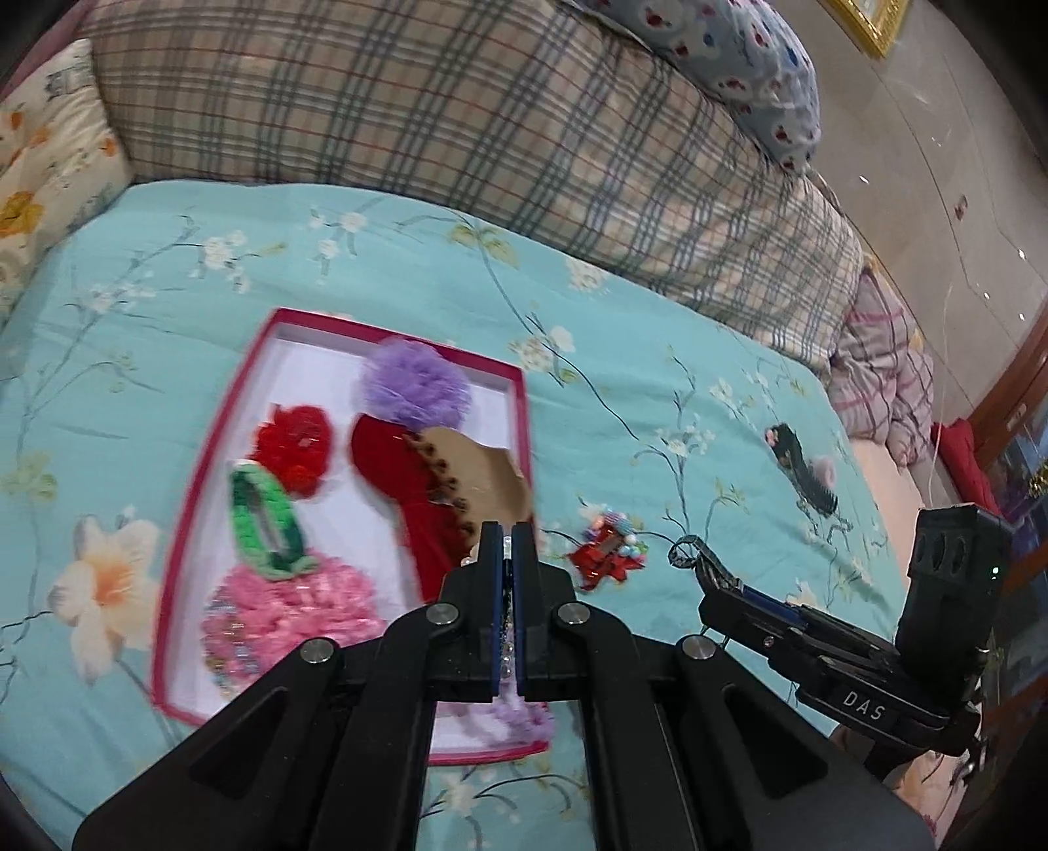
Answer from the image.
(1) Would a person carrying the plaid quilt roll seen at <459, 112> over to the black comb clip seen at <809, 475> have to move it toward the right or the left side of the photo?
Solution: Right.
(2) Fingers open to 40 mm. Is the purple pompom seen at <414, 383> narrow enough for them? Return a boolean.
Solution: False
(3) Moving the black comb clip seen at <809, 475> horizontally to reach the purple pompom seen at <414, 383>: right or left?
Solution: Left.
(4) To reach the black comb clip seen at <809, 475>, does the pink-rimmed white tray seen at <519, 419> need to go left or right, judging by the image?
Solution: Right.
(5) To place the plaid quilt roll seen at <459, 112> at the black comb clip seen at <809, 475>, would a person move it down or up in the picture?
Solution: Down.
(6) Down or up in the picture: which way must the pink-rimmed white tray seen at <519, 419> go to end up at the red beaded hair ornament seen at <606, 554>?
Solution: Down.
